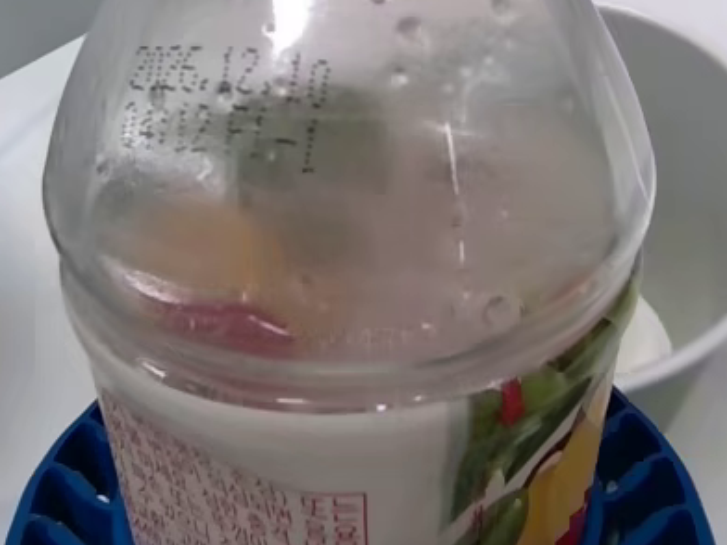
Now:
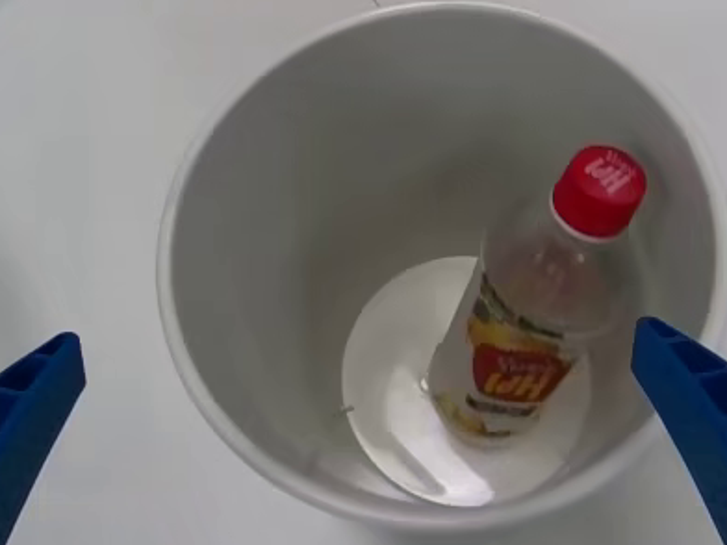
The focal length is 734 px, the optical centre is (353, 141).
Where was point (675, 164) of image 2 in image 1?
out of view
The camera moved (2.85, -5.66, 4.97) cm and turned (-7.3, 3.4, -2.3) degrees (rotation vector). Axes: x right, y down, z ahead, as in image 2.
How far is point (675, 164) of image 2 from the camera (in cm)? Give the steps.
Same point in image 1: out of view, so can't triangulate
Depth by eye: about 27.2 cm
